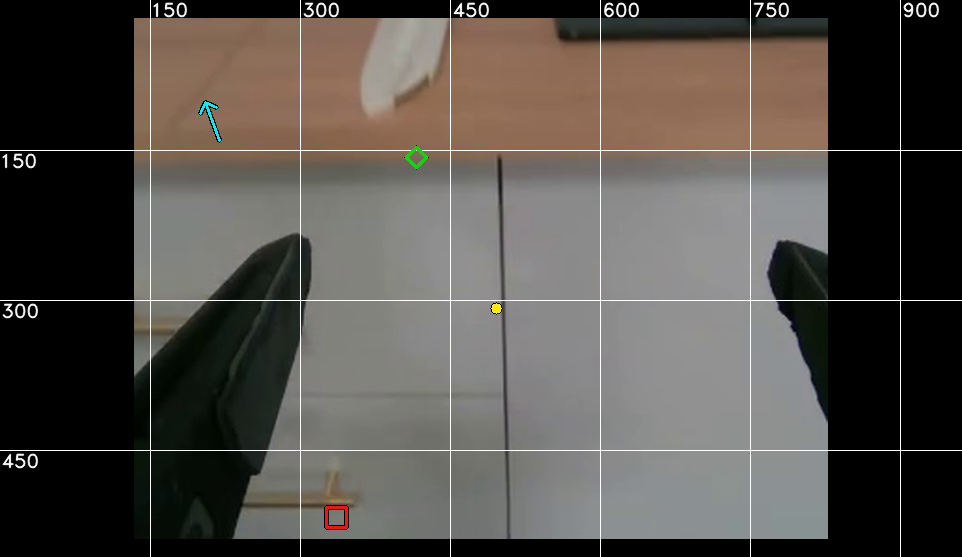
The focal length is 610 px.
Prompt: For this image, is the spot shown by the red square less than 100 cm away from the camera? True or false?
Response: true

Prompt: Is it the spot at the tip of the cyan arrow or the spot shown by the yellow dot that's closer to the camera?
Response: spot at the tip of the cyan arrow

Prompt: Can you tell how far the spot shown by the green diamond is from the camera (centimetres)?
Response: 31.0

